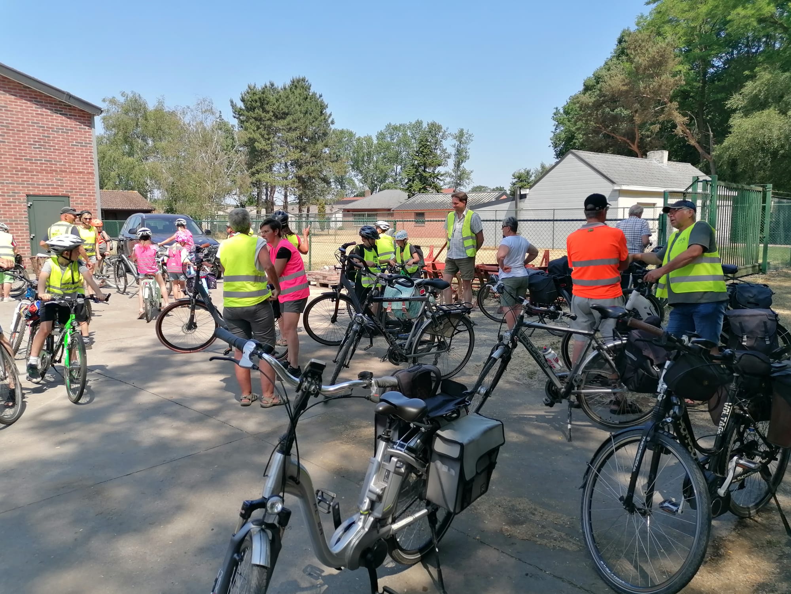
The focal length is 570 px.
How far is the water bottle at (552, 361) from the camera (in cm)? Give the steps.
Edge pixels: (544, 346), (561, 372)
Real span ≈ 25.4 cm
Span in pixels = √((561 - 544)² + (372 - 346)²) = 31 px
Distance = focal length · real span / span in pixels = 570 · 25.4 / 31 = 467.0 cm
